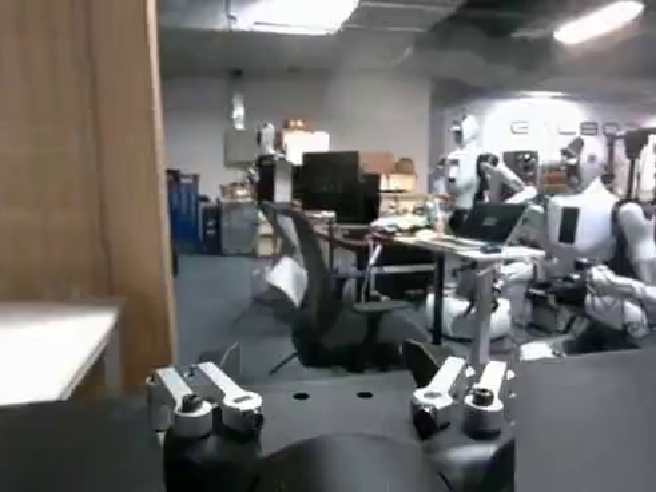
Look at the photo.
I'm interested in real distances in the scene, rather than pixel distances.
Between pixel (x=516, y=142) and pixel (x=322, y=258), the distance is 640.0 cm.
The picture puts pixel (x=20, y=123) at a depth of 116.6 cm.
Checking pixel (x=118, y=392) against pixel (x=627, y=380), the one with less depth is pixel (x=627, y=380).
The depth of pixel (x=8, y=197) is 118.5 cm.
